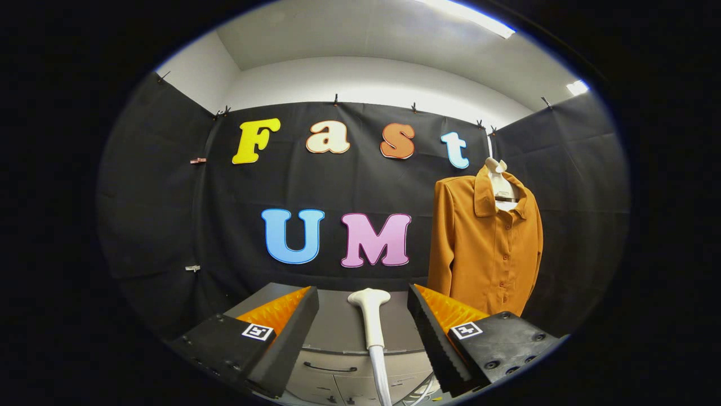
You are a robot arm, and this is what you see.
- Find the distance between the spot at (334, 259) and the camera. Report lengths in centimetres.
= 94.2
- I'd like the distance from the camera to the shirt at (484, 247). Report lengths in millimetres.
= 415
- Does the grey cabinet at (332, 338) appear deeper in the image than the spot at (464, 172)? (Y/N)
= N
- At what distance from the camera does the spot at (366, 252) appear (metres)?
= 0.976
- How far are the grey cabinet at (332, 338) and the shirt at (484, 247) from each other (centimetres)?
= 45.6
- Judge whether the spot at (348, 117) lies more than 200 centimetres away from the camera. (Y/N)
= N
